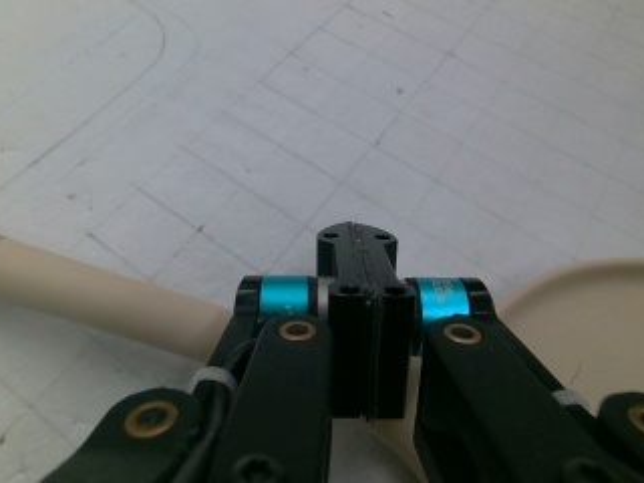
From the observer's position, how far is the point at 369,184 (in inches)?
5.44

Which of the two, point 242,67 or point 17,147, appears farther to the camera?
point 242,67

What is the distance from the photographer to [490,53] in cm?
17.4

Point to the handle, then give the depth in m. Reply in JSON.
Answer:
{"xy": [65, 286], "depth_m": 0.104}

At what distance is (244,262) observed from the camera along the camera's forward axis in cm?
12.2

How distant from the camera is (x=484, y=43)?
177 mm

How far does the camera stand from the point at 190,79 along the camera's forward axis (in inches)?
6.04

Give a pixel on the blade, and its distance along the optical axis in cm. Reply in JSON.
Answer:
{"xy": [628, 312], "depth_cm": 12.5}

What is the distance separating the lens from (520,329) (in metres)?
0.116

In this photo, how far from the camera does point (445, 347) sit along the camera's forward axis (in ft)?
0.218

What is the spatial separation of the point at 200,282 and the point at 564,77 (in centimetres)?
15.7

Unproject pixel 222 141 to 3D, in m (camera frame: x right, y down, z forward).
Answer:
(-0.032, -0.032, 0.141)

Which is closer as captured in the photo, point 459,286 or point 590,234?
point 459,286

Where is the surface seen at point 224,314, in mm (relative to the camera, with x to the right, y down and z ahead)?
(-21, 16, 93)

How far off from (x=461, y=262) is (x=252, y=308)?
0.073m

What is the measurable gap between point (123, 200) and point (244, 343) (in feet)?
0.256

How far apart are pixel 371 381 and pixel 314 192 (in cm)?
7.1

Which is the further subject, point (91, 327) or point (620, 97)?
point (620, 97)

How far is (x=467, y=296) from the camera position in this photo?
0.262ft
